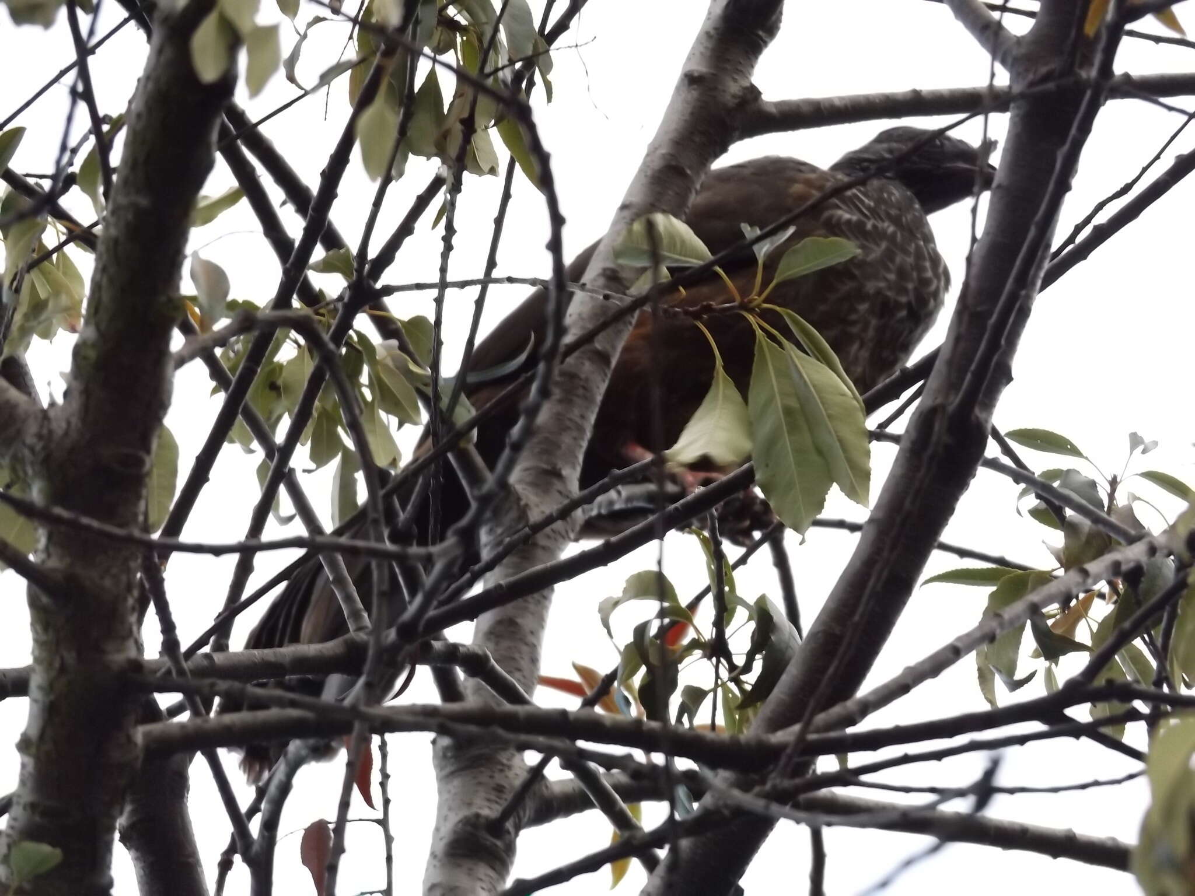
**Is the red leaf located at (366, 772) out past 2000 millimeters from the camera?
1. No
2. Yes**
1

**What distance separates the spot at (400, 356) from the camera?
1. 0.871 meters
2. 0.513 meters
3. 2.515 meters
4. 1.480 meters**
1

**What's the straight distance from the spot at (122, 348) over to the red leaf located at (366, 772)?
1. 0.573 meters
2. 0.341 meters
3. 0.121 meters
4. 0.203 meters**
2

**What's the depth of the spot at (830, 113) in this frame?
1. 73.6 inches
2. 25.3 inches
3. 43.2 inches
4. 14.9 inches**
3

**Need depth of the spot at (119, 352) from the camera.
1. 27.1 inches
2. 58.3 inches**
1

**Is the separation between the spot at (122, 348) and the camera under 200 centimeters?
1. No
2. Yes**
2

